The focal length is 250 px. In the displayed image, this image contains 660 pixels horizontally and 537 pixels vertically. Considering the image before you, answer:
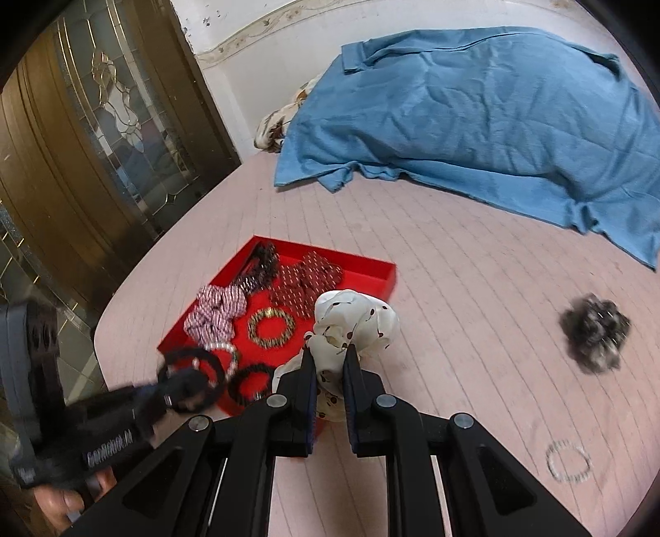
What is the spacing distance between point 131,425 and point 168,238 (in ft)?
2.152

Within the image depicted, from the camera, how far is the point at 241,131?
1.031m

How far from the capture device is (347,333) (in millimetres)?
125

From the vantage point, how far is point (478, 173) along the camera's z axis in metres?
0.383

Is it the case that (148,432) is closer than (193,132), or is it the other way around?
(148,432)

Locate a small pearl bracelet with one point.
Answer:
[567, 461]

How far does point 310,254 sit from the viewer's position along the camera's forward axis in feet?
1.104

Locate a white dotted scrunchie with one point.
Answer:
[359, 322]

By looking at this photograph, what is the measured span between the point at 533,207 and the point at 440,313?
11.93 inches

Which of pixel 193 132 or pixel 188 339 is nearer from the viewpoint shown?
pixel 188 339

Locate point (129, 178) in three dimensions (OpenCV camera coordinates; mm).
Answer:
(-774, -424, 711)

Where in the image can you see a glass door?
(103,136)

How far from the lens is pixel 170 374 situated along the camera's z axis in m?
0.156

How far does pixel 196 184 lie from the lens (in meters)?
0.988

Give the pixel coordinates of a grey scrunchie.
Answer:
(594, 331)

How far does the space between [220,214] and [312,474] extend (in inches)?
23.02

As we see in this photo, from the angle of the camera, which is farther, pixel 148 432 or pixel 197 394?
pixel 197 394

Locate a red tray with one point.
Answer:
(388, 274)

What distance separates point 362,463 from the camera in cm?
18.5

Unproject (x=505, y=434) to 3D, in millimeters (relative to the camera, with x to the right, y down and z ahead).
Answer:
(169, 140, 162)

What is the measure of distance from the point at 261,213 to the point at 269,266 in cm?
22.7

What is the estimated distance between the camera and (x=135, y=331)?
0.378 meters
